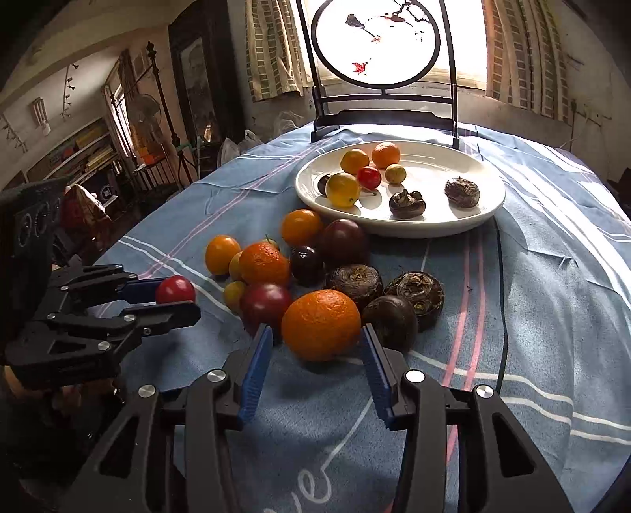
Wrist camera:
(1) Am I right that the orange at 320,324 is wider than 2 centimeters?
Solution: Yes
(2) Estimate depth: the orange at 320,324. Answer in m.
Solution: 0.121 meters
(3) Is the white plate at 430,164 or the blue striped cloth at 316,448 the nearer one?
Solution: The blue striped cloth
